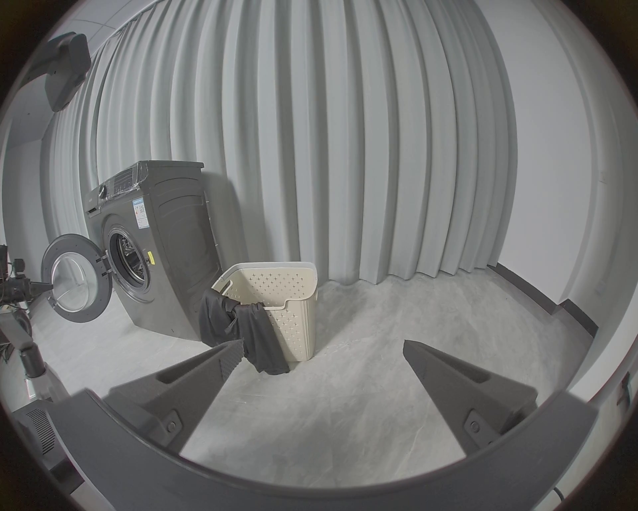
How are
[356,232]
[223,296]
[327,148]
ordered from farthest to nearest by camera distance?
[356,232], [327,148], [223,296]

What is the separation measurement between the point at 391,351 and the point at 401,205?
0.833 m

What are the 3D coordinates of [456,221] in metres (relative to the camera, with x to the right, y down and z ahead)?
(0.957, -0.237, 1.005)

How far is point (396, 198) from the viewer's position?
99.9 cm

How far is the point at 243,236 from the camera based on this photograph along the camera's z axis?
1.013 metres

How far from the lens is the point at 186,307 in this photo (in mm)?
648

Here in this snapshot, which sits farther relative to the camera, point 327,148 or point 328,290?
point 328,290

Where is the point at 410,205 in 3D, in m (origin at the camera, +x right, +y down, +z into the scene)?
(0.562, -0.310, 0.980)

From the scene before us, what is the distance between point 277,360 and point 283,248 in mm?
667

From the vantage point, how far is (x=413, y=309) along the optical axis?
92.3 centimetres

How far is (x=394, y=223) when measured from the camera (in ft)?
3.501

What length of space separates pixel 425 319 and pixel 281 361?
776 millimetres

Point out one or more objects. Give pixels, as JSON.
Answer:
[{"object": "basket", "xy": [281, 306]}]

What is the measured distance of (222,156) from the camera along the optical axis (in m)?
0.874

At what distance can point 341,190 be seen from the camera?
3.126 ft

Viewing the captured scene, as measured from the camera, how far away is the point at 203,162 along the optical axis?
816 mm

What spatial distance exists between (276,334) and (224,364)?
57.2 cm

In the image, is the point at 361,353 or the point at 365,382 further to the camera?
the point at 361,353
